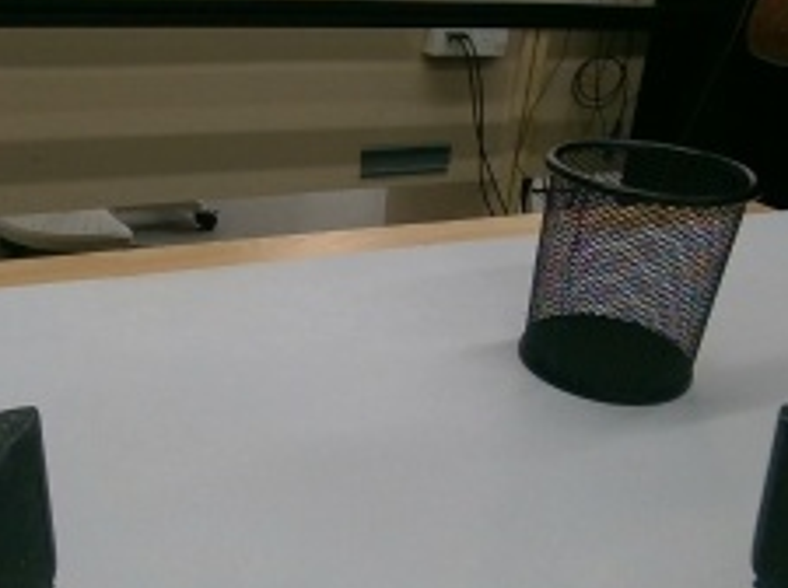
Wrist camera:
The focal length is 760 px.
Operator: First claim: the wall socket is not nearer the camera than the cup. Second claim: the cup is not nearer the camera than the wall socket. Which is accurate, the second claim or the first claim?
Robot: The first claim
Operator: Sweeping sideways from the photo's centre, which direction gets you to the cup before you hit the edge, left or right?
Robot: Right
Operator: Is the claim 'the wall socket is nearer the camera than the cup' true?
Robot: No
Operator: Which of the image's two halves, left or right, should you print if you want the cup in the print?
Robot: Right
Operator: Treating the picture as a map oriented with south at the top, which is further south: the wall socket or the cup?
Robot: The wall socket
